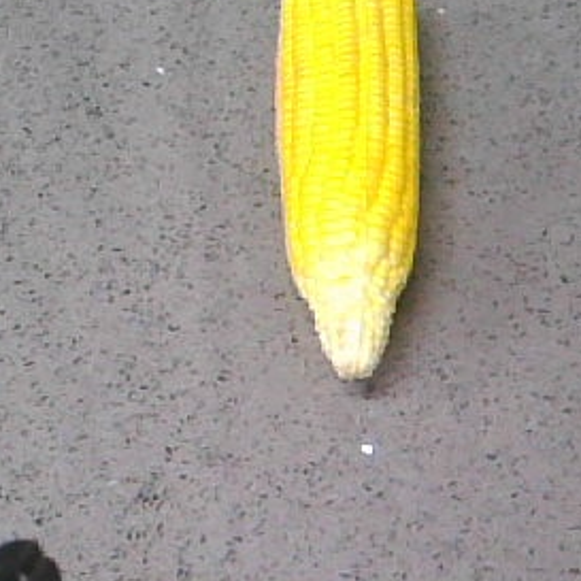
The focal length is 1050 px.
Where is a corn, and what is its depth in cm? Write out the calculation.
Location: (347, 96)
Endpoints: (279, 157), (418, 157)
Apparent size = 418 - 279 = 139 px
Physical size ≈ 4.6 cm
Distance = focal length · physical size / apparent size = 1050 · 4.6 / 139 = 34.7 cm
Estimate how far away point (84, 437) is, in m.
0.32
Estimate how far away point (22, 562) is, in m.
0.10
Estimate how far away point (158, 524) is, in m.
0.30
